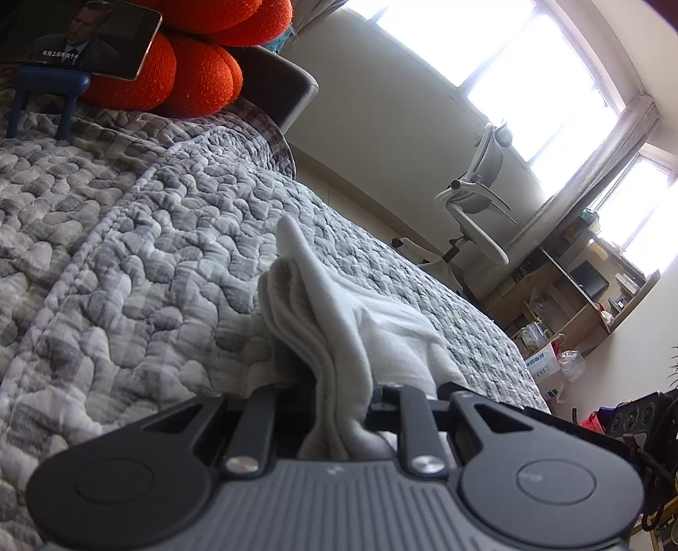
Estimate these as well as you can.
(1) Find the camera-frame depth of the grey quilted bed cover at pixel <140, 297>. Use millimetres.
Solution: 125 mm.
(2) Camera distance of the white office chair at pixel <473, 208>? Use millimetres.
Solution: 1794 mm.
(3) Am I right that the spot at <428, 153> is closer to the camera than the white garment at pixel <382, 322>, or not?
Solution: No.
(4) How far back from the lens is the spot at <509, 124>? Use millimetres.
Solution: 1468 mm.
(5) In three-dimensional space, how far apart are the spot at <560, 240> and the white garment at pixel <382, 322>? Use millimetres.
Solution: 2704 mm.
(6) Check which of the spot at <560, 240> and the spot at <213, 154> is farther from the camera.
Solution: The spot at <560, 240>.
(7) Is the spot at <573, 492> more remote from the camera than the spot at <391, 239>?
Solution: No.
